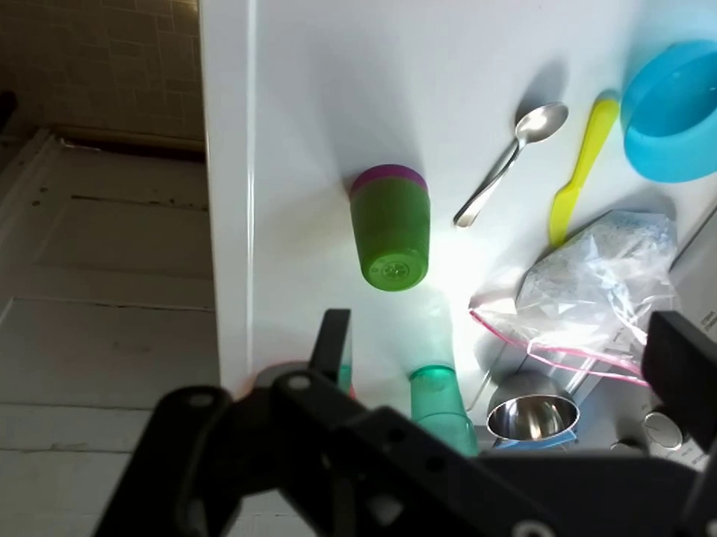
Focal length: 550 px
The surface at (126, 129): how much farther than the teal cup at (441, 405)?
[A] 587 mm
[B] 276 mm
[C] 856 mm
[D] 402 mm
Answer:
[C]
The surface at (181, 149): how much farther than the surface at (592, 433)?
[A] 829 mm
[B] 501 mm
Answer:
[A]
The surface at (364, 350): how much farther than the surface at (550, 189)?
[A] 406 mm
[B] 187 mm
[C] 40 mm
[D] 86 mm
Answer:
[B]
